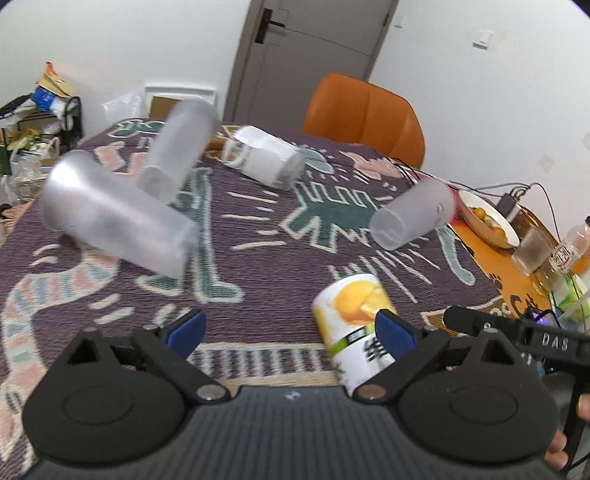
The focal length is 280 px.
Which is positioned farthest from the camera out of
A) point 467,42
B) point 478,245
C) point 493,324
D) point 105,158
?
point 467,42

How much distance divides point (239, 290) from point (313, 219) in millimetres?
149

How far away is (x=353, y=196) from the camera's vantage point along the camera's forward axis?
0.43 metres

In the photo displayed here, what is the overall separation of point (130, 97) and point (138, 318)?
1.58 meters

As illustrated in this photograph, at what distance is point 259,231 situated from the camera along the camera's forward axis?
303mm

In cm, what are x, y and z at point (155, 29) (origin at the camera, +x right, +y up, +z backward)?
(-78.3, 124.4, -105.2)

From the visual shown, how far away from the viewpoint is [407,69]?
1.20 meters

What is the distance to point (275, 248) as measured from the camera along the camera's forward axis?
0.29 meters

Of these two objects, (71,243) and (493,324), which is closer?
(493,324)

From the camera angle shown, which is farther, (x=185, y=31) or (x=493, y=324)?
(x=185, y=31)

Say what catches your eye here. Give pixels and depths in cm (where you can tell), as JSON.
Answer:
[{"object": "shelf", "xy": [33, 122]}, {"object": "white labelled cup", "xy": [266, 158], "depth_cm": 34.0}, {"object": "orange chair", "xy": [364, 114], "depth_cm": 82.5}, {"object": "glass", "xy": [532, 251]}]

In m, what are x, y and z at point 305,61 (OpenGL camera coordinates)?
(0.080, 1.137, -1.408)

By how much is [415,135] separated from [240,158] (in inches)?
29.68

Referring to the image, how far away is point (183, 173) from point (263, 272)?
14.1 centimetres

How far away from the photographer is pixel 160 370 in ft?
0.22

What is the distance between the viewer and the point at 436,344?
80mm

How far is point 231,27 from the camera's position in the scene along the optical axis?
3.866ft

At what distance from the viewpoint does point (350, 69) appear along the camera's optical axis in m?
1.49
